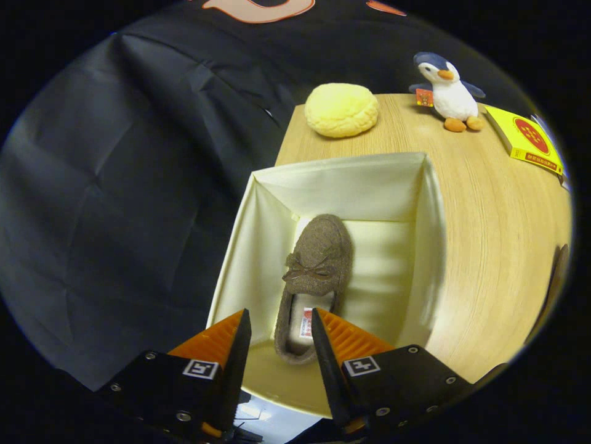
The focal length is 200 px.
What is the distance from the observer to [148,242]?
1.753 ft

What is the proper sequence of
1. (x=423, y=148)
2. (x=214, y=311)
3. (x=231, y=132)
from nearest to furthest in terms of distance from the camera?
(x=214, y=311)
(x=423, y=148)
(x=231, y=132)

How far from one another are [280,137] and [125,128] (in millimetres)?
697

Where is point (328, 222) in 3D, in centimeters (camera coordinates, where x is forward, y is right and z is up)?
(29.0, 4.8, 0.0)

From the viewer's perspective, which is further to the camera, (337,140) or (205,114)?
(205,114)

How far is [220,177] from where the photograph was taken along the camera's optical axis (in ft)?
2.811

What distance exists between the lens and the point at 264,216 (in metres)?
0.264

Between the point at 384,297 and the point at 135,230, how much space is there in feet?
2.213

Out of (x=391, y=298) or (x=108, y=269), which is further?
(x=108, y=269)

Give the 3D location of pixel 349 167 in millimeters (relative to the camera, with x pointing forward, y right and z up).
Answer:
(192, 55, 63)

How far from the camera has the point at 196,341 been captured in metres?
0.083

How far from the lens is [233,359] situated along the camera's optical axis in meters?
0.073

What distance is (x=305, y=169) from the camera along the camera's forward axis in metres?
0.212

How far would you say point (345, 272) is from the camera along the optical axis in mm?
262

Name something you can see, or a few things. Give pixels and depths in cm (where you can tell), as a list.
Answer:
- round yellow plush cushion (341, 109): 32.4 cm
- shoe (316, 271): 26.3 cm
- storage box (256, 246): 25.0 cm
- dark cloth wall (124, 203): 44.5 cm
- wooden table (487, 246)
- penguin plush toy (450, 92)

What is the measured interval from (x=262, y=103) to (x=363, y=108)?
594 mm

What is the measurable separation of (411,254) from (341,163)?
17.7 cm

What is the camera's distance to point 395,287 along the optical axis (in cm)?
24.7
